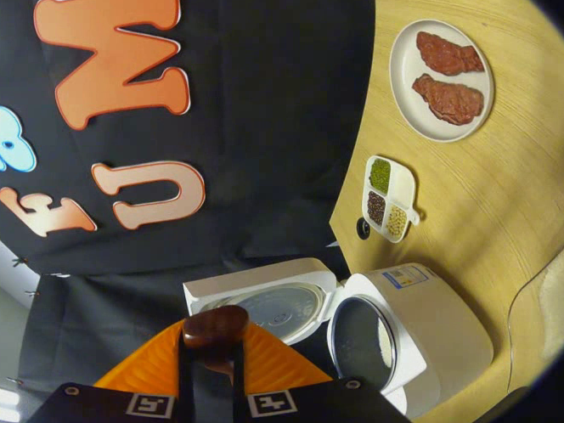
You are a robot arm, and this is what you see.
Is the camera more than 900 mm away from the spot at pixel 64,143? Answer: no
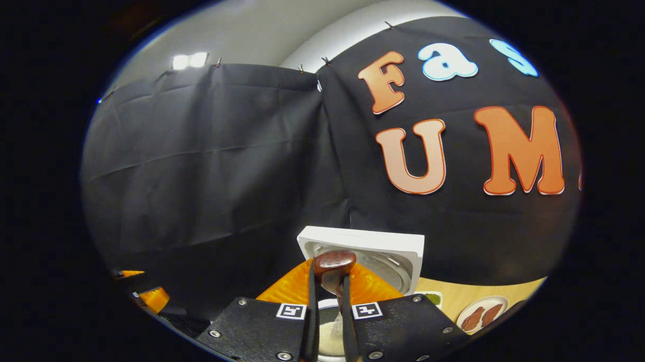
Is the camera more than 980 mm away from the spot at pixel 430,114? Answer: no
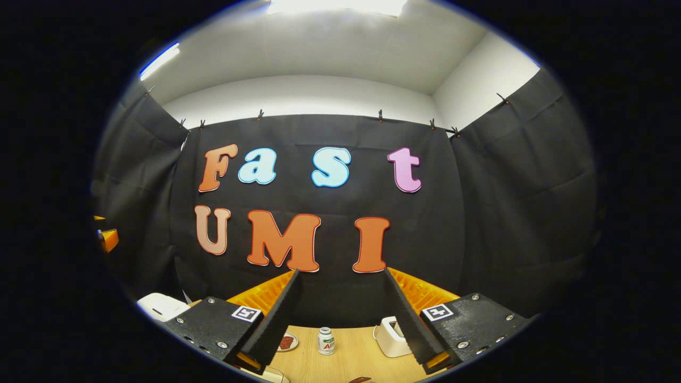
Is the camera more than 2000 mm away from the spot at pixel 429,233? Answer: no
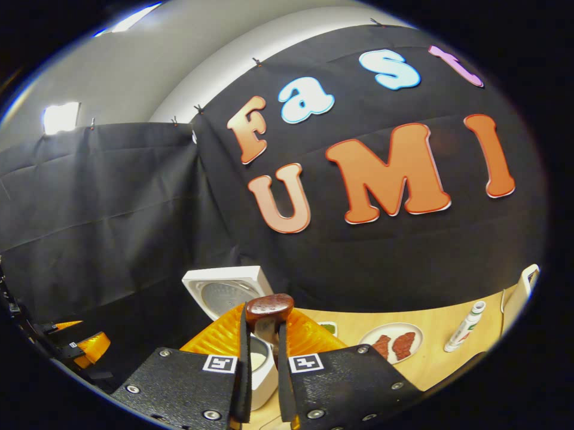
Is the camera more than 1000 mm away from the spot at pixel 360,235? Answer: no
